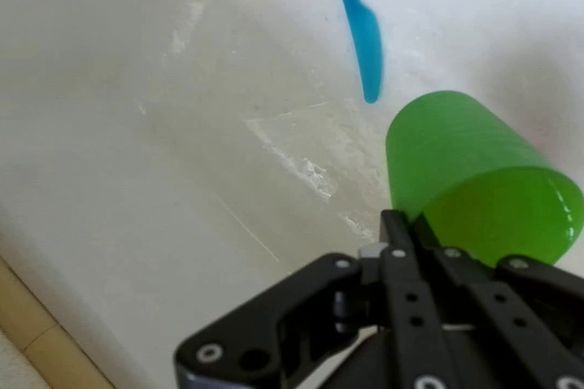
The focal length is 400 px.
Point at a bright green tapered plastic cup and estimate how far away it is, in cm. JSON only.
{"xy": [502, 205], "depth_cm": 19.7}
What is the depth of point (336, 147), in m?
0.36
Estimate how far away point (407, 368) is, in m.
0.07
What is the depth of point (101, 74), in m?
0.37
